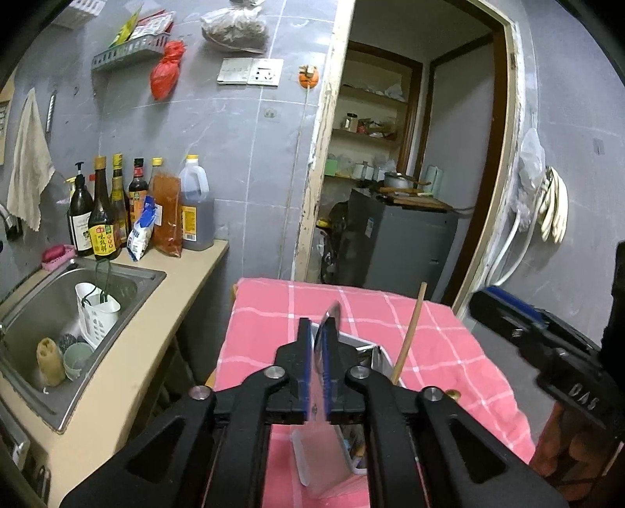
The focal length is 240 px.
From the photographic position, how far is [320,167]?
629 mm

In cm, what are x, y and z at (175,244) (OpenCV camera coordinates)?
(-34.5, -4.9, 52.7)

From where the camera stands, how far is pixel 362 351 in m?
0.193

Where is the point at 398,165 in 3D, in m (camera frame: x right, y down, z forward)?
(0.681, -0.795, 1.744)

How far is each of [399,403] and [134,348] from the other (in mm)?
370

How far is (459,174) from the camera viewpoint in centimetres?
113.0

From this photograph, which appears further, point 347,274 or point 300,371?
point 347,274

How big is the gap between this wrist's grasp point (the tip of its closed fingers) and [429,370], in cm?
32.5

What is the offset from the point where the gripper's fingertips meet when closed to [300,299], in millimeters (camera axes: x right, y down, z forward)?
(-25, 31, 306)

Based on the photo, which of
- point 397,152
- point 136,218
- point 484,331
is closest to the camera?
point 136,218

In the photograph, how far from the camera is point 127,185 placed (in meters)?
0.559

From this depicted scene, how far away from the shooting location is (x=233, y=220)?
2.149 ft

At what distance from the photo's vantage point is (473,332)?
90.7cm

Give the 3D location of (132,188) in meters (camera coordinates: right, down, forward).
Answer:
(-0.522, -0.214, 0.517)

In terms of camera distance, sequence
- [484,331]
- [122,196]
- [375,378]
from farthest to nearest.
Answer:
[484,331]
[122,196]
[375,378]

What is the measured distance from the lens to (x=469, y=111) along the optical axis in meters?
0.964

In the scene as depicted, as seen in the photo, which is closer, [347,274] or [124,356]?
[124,356]

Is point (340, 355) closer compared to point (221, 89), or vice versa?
point (340, 355)

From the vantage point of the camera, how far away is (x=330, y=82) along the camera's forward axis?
512 mm

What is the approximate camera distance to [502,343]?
71.1 centimetres

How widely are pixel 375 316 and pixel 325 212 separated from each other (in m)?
1.582

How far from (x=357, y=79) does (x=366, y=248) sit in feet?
4.783

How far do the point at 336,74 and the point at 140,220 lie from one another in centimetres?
64.8

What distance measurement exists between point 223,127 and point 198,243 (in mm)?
322

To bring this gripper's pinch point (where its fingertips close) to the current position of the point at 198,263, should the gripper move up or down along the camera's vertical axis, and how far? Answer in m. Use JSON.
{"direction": "up", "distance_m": 0.036}

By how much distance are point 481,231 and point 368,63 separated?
5.532ft

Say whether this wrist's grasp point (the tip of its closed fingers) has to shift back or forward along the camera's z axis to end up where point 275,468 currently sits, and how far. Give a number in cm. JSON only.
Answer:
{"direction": "forward", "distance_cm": 4.8}
